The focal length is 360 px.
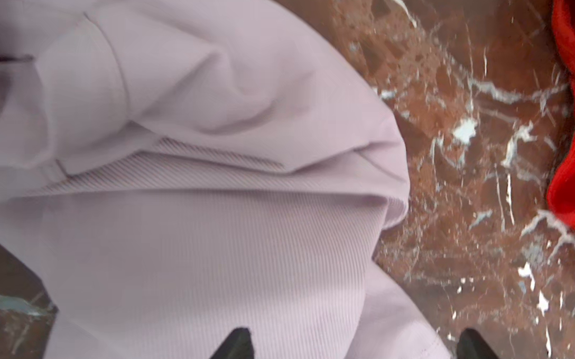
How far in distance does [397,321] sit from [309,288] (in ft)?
0.21

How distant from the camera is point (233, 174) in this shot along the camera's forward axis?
6.83 inches

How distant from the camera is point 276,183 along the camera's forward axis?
17.4cm

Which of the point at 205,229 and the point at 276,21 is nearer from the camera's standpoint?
the point at 205,229

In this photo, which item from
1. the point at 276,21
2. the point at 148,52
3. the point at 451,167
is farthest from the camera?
the point at 451,167

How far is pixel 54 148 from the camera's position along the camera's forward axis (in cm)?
14.9

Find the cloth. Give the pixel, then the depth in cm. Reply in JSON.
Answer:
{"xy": [161, 119], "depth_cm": 16.6}

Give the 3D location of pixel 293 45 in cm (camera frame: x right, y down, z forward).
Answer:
(0.4, -6.9, 19.2)

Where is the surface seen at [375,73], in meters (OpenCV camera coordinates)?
(0.058, -0.065, 0.224)

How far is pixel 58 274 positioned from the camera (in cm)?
17.2

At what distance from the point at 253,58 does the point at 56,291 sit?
0.411 ft

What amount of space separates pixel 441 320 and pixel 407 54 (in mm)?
164

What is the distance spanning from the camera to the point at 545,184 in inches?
9.11

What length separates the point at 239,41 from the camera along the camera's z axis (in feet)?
0.62

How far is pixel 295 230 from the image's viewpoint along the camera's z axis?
0.17m

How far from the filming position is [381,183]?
0.628ft

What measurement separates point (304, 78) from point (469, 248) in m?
0.15

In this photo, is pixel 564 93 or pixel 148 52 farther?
pixel 564 93
